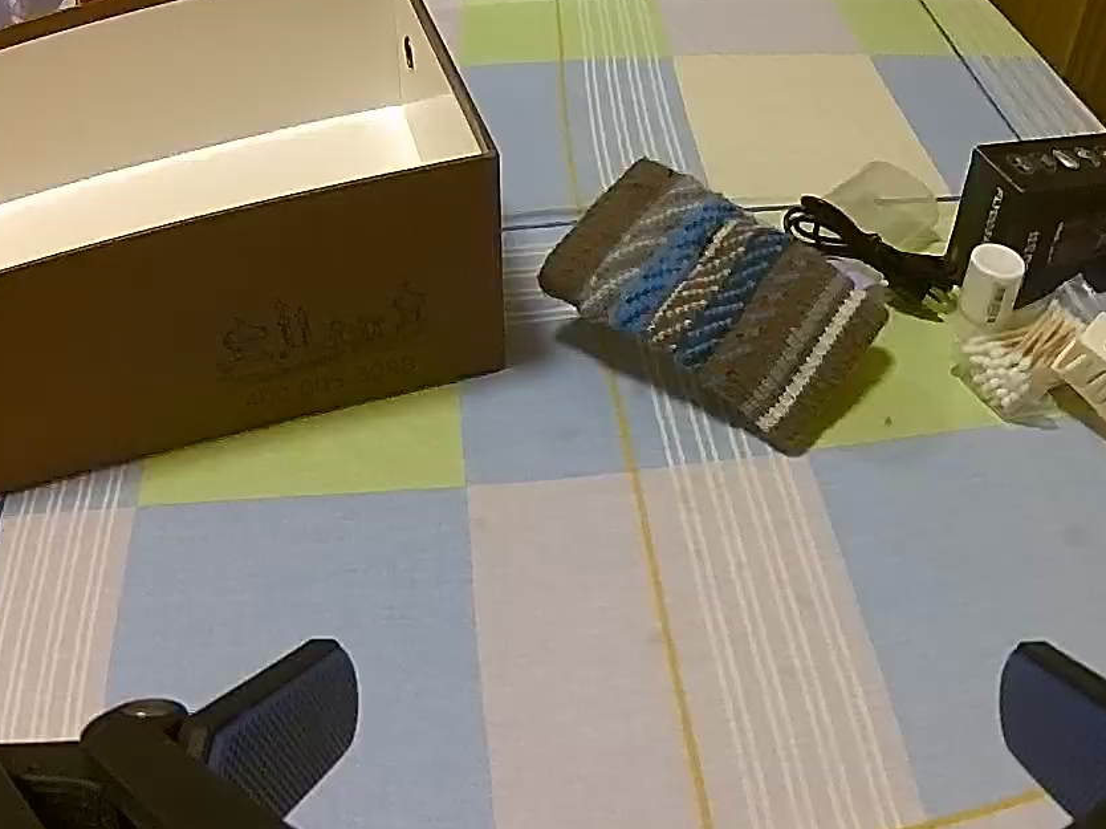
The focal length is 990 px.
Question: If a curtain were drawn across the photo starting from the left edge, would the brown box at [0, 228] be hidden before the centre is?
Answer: Yes.

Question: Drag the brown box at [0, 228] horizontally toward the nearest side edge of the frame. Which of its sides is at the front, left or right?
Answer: Left.

